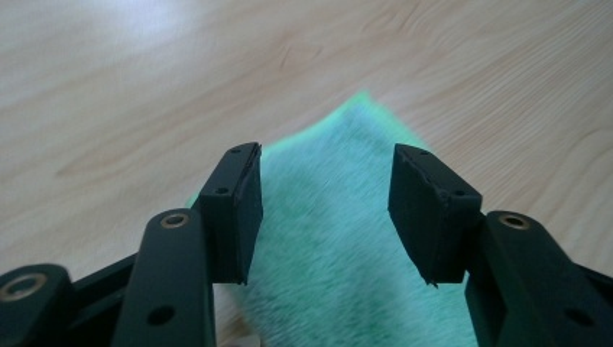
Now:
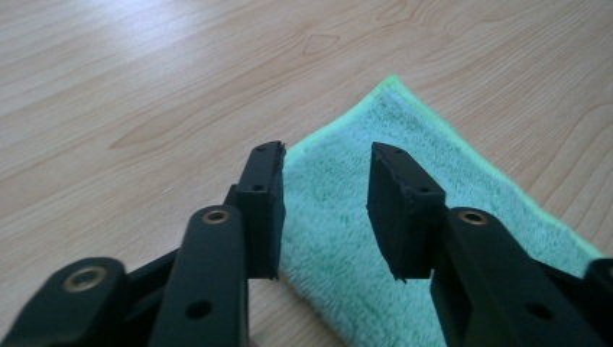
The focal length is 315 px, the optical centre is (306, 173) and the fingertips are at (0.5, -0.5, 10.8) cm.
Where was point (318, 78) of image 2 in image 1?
[295, 96]
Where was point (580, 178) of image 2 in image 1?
[572, 211]
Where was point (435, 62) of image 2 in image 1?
[424, 81]
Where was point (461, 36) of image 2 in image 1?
[453, 51]
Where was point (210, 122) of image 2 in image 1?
[172, 145]
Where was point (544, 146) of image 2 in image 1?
[535, 176]
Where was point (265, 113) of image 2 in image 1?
[234, 136]
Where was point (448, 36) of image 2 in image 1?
[440, 51]
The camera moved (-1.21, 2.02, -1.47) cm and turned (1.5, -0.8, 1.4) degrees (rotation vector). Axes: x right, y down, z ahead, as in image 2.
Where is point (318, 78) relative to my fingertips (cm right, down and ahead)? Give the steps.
Same point in image 1: (295, 96)
Lens distortion: small
With the camera's turn undone = (295, 96) rotated by (-1.5, 0.8, -1.4) degrees = (298, 105)
Disparity in y = 105 - 78 = 27 px
Pixels from centre = 105 - 173 = -68 px
Depth = (focal length × move down - pixels from centre × move ahead) / disparity = (315 × 2.02 - (-68) × (-1.47)) / 27 = (636.3 - 99.96) / 27 = 536.34 / 27 = 19.9 cm
Right of the camera = (x - centre x) × depth / focal length = (318 - 306) × 19.9 / 315 = 0.8 cm
Down from the camera = (y - centre y) × depth / focal length = (78 - 173) × 19.9 / 315 = -6.0 cm
From the fingertips = (right, down, depth) - fingertips = (0.8, -6.0, 19.9) - (0.5, -0.5, 10.8) = (0.3, -5.5, 9.1) cm
Between the fingers? no
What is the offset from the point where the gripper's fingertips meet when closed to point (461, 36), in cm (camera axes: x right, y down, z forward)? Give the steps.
Same point in image 1: (453, 51)
Lens distortion: small
With the camera's turn undone = (453, 51) rotated by (-1.5, 0.8, -1.4) degrees = (454, 56)
Disparity in y = 56 - 36 = 20 px
Pixels from centre = 56 - 173 = -117 px
Depth = (focal length × move down - pixels from centre × move ahead) / disparity = (315 × 2.02 - (-117) × (-1.47)) / 20 = (636.3 - 171.99) / 20 = 464.31 / 20 = 23.2 cm
Right of the camera ≈ 11.6 cm
Down from the camera ≈ -10.2 cm
From the fingertips = (right, down, depth) - fingertips = (11.6, -10.2, 23.2) - (0.5, -0.5, 10.8) = (11.1, -9.7, 12.4) cm
Between the fingers? no
